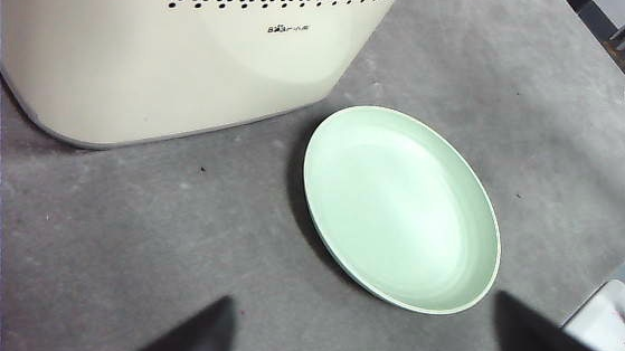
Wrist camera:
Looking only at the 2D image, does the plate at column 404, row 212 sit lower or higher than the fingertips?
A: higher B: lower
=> A
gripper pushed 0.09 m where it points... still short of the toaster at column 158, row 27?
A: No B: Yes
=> B
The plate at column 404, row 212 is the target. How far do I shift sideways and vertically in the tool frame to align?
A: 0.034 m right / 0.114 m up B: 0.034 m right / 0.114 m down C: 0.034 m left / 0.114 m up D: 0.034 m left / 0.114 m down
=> B
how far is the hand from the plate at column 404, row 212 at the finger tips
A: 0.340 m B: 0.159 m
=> A
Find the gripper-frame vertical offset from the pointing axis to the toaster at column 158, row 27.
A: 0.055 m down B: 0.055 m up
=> B
